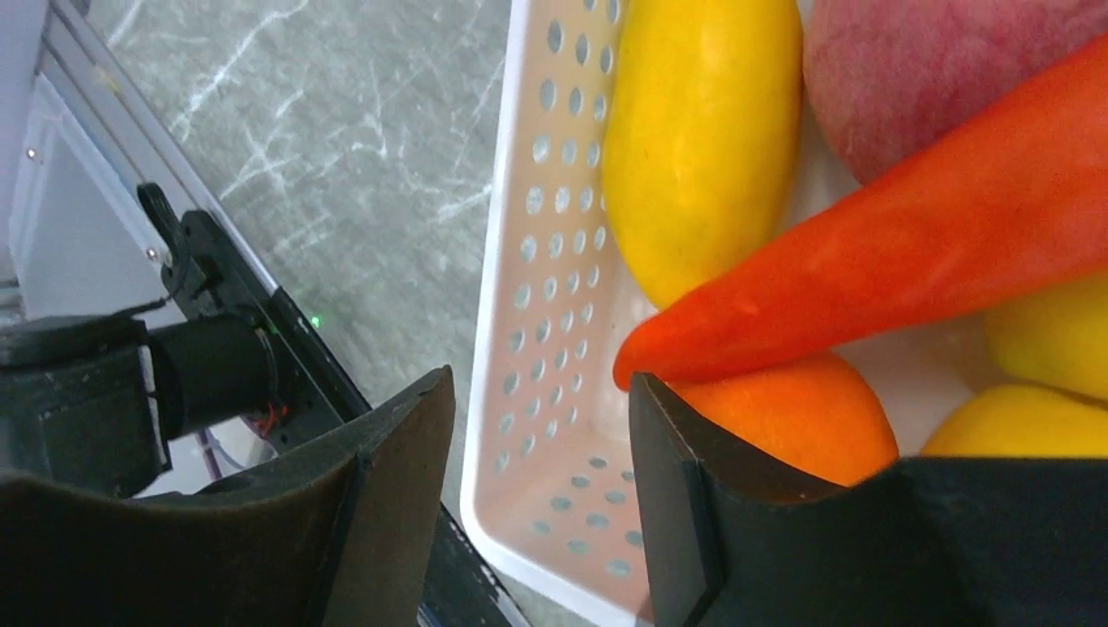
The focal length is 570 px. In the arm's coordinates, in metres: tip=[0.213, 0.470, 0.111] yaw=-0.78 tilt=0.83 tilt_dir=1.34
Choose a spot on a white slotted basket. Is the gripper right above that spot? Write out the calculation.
White slotted basket: pixel (548, 473)
Spot straight below the gripper: (669, 318)
Offset right in the picture: about -0.030 m
Offset up in the picture: about -0.056 m
Picture right, in the arm's axes = (cos(yaw), sin(yaw)) = (cos(-0.78), sin(-0.78)) = (0.711, -0.703)
Picture up, in the arm's axes = (-sin(yaw), cos(yaw)) = (0.703, 0.711)
Move = offset right * picture right + offset up * picture up = -0.030 * (0.711, -0.703) + (-0.056) * (0.703, 0.711) = (-0.061, -0.019) m
New position = tip + move = (0.213, 0.470) + (-0.061, -0.019) = (0.152, 0.451) m
Distance to move = sqrt((-0.061)^2 + (-0.019)^2) = 0.064 m
Lined up (within 0.02 m)? 0.064 >= 0.02, so no
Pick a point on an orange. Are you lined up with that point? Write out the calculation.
Orange: pixel (797, 408)
Spot straight below the gripper: (669, 318)
Offset right in the picture: about 0.059 m
Offset up in the picture: about -0.008 m
Picture right, in the arm's axes = (cos(yaw), sin(yaw)) = (cos(-0.78), sin(-0.78)) = (0.711, -0.703)
Picture up, in the arm's axes = (-sin(yaw), cos(yaw)) = (0.703, 0.711)
Move = offset right * picture right + offset up * picture up = 0.059 * (0.711, -0.703) + (-0.008) * (0.703, 0.711) = (0.036, -0.047) m
New position = tip + move = (0.213, 0.470) + (0.036, -0.047) = (0.249, 0.423) m
Distance to move = sqrt(0.036^2 + (-0.047)^2) = 0.059 m
Lined up (within 0.02 m)? 0.059 >= 0.02, so no
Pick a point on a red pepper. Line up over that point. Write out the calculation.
Red pepper: pixel (975, 227)
Spot straight below the gripper: (669, 318)
Offset right in the picture: about 0.090 m
Offset up in the picture: about 0.043 m
Picture right, in the arm's axes = (cos(yaw), sin(yaw)) = (cos(-0.78), sin(-0.78)) = (0.711, -0.703)
Picture up, in the arm's axes = (-sin(yaw), cos(yaw)) = (0.703, 0.711)
Move = offset right * picture right + offset up * picture up = 0.090 * (0.711, -0.703) + 0.043 * (0.703, 0.711) = (0.094, -0.033) m
New position = tip + move = (0.213, 0.470) + (0.094, -0.033) = (0.307, 0.437) m
Distance to move = sqrt(0.094^2 + (-0.033)^2) = 0.100 m
Lined up before moving (within 0.02 m)? 0.100 >= 0.02, so no
